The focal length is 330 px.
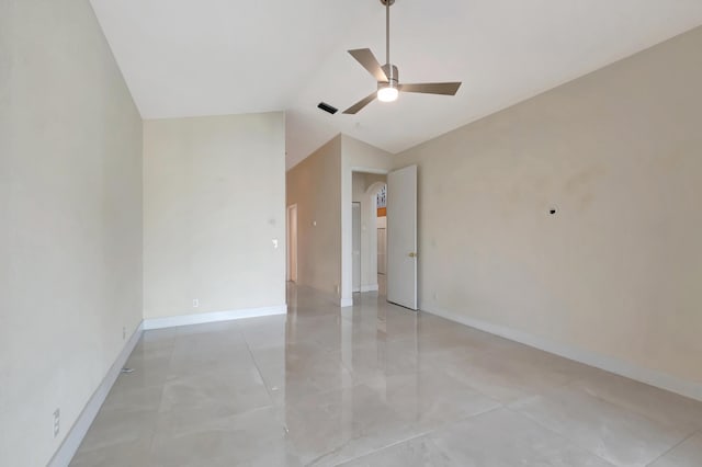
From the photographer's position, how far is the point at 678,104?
2.65 meters

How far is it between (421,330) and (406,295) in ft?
4.19

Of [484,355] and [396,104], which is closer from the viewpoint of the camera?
[484,355]

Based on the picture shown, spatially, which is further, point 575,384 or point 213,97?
point 213,97

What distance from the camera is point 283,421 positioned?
7.59 feet

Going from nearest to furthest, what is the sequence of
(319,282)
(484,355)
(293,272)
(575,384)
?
1. (575,384)
2. (484,355)
3. (319,282)
4. (293,272)

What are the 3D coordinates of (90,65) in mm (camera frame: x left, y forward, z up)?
(1965, 2455, 1270)

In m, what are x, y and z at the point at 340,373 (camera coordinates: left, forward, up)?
(0.10, 3.11, -1.34)

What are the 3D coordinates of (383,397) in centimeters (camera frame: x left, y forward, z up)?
(-26, 265, -133)

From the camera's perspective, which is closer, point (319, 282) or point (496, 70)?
point (496, 70)

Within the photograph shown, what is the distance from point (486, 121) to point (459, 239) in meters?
1.67

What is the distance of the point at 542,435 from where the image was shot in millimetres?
2143

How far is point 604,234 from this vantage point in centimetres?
312

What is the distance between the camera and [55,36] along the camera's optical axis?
1.87 meters

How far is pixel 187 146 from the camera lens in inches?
186

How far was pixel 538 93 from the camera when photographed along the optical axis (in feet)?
12.0

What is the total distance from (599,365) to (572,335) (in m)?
0.33

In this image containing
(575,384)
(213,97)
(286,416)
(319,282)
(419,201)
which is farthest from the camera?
(319,282)

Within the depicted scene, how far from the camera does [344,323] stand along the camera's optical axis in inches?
190

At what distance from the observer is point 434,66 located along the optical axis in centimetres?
338

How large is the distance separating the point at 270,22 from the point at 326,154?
12.0 feet

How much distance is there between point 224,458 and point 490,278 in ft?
11.8

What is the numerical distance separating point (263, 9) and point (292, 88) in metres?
1.65
